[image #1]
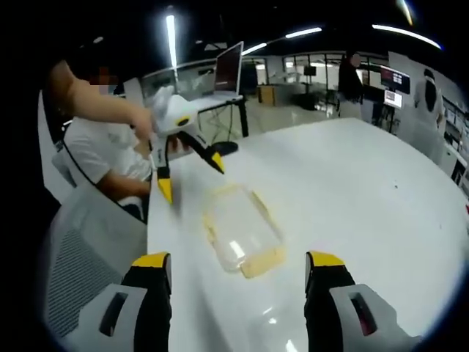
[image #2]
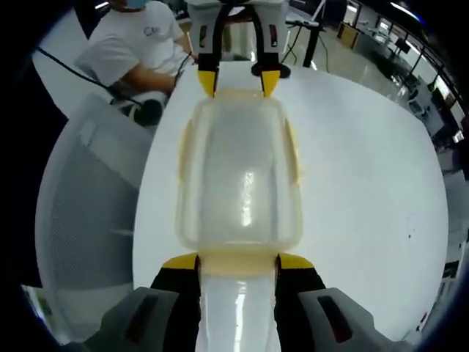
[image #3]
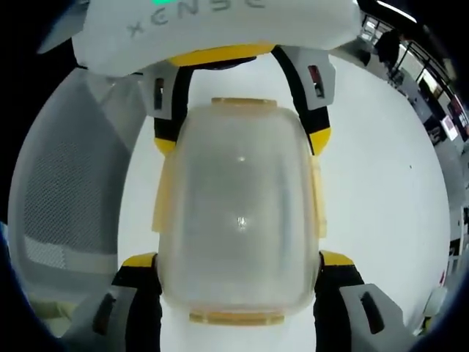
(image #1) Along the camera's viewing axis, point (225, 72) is 58 cm out.
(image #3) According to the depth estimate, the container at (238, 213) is 9 cm from the camera.
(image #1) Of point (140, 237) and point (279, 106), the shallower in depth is point (140, 237).
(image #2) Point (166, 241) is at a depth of 21 cm.
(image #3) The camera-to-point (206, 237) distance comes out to 9 cm.
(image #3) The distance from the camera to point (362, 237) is 15 cm.
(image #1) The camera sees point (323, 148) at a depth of 45 cm.
